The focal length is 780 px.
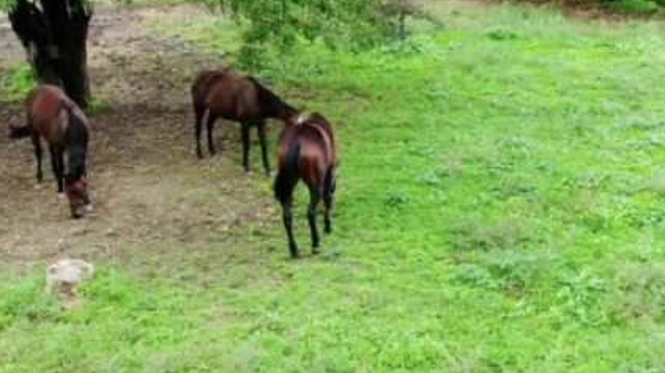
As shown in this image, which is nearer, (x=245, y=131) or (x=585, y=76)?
(x=245, y=131)

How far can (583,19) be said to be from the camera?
1866 centimetres

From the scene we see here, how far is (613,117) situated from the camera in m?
11.4

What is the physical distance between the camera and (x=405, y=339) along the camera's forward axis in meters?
5.95

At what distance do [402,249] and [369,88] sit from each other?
20.1 ft

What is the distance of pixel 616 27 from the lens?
17.7 meters

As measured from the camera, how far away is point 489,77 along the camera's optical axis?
1364 centimetres

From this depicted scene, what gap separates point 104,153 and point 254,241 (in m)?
3.72

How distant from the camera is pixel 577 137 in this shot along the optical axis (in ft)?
35.0

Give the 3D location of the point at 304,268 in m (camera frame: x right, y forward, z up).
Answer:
(-0.26, 7.19, -0.75)

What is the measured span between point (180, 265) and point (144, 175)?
2.71 metres

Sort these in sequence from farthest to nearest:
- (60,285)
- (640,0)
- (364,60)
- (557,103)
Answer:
1. (640,0)
2. (364,60)
3. (557,103)
4. (60,285)

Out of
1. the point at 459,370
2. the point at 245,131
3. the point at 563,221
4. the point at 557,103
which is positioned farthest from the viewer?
the point at 557,103

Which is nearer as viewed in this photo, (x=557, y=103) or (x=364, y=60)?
(x=557, y=103)

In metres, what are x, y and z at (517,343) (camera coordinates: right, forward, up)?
(1.37, 5.87, -1.17)

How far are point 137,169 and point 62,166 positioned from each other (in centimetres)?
111

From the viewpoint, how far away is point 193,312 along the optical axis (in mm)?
6457

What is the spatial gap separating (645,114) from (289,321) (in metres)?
7.55

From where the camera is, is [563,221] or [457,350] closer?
[457,350]

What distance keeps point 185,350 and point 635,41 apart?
13.0m

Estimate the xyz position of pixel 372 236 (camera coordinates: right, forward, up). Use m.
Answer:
(0.40, 7.84, -0.50)

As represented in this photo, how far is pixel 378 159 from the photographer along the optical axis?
9818mm

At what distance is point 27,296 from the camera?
6500 mm
